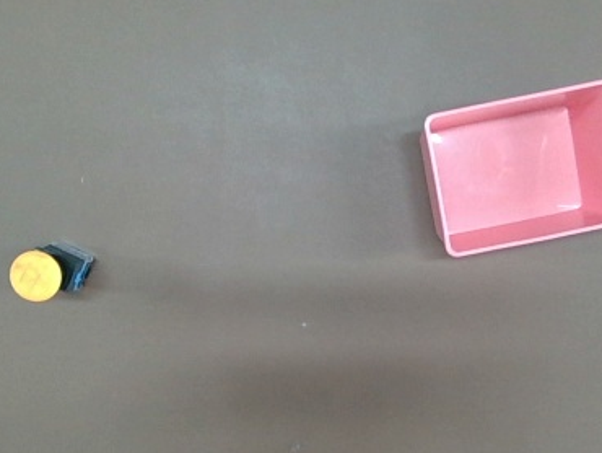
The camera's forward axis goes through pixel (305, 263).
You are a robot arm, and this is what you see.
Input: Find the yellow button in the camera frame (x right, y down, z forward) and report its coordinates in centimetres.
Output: (-20.4, 1.0, 47.5)
